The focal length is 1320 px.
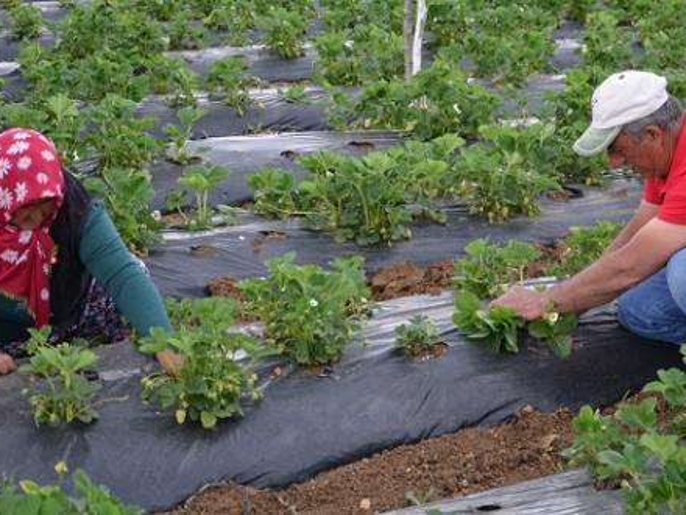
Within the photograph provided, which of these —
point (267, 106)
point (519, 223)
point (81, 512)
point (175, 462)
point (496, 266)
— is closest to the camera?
point (81, 512)

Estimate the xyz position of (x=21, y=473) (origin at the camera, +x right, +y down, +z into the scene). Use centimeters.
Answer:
(-89, 60, 366)

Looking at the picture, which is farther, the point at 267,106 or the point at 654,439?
the point at 267,106

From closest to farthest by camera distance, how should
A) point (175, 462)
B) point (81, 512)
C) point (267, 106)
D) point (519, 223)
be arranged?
1. point (81, 512)
2. point (175, 462)
3. point (519, 223)
4. point (267, 106)

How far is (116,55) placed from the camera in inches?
292

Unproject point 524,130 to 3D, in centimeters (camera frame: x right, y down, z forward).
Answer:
(83, -58, 603)

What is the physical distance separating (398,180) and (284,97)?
209 cm

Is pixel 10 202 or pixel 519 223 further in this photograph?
pixel 519 223

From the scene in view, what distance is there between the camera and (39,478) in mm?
3658

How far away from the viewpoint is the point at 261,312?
4189 millimetres

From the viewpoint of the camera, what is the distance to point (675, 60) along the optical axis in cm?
833

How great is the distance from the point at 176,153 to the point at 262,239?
3.26ft

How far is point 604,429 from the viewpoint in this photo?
3503 millimetres

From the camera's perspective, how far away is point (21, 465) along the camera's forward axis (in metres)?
3.68

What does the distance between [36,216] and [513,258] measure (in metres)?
1.56

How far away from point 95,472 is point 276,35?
5.47m

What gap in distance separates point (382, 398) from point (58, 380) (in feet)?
3.22

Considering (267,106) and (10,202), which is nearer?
(10,202)

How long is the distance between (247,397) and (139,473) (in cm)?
42

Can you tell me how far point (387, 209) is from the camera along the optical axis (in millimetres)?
5335

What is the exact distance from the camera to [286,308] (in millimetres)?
4115

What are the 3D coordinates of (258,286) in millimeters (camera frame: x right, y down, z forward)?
(-265, 90, 4127)

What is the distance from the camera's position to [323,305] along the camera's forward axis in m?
4.06
